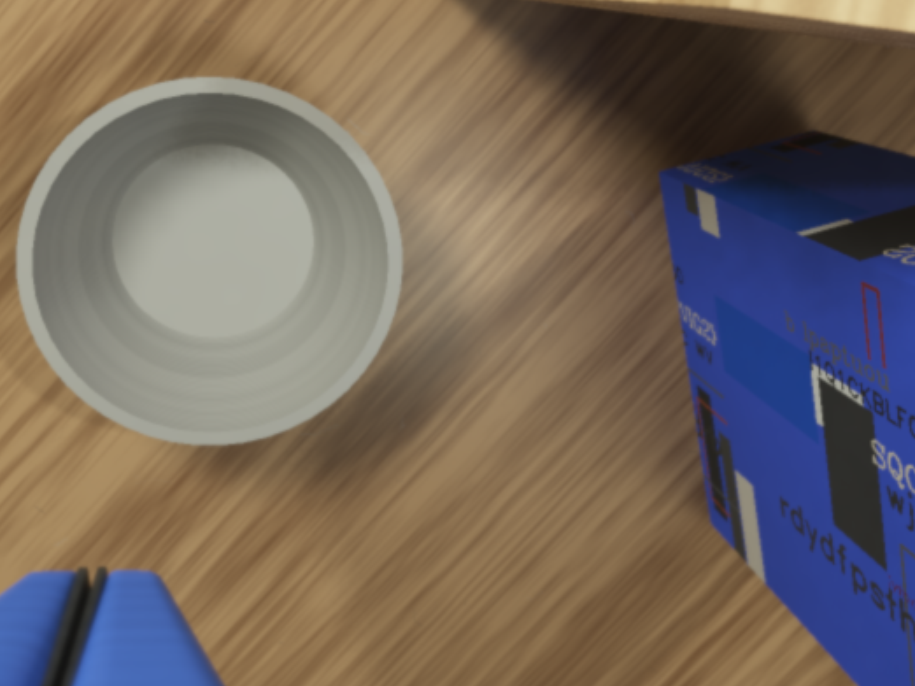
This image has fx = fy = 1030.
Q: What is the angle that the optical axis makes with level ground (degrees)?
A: About 66°
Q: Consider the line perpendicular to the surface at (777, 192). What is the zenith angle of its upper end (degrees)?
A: About 90°
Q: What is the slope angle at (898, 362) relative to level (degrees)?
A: About 90°
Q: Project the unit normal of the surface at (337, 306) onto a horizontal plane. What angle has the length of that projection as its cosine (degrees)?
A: About 32°
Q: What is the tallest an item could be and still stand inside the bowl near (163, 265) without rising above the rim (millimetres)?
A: About 24 millimetres
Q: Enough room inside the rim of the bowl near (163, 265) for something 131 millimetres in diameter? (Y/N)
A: N
